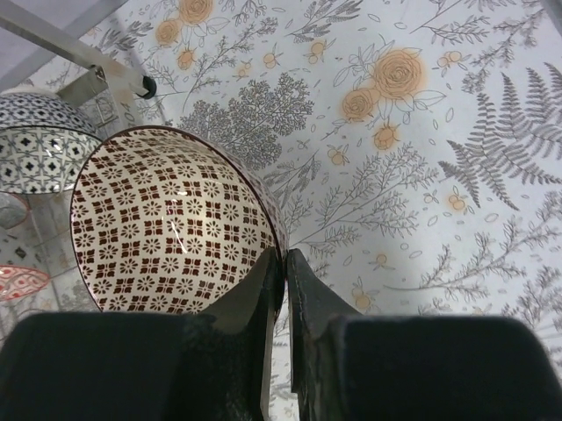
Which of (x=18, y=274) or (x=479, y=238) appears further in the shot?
(x=18, y=274)

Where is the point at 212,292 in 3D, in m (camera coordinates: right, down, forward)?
(-0.041, 0.045, 0.197)

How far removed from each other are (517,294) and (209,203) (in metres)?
0.254

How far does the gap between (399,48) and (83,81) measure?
0.934 ft

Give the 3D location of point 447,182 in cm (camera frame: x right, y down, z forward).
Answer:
(13.9, -2.7, 29.1)

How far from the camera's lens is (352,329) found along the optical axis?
0.125 ft

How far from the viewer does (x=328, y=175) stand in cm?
31.8

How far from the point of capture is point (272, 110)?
1.096 feet

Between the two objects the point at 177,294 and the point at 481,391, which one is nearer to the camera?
the point at 481,391

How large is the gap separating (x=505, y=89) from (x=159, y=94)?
0.331 metres

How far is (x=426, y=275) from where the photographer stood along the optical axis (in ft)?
0.964

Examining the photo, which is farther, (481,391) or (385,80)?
(385,80)

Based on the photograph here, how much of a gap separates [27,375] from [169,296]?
6.64 inches

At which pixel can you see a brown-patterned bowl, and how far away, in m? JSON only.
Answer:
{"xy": [167, 218], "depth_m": 0.198}

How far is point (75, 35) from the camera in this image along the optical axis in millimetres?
409

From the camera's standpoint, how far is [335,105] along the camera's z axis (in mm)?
318

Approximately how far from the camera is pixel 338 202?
1.035ft

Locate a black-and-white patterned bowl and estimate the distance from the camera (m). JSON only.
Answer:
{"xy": [39, 144], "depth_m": 0.271}

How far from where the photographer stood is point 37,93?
0.909 ft
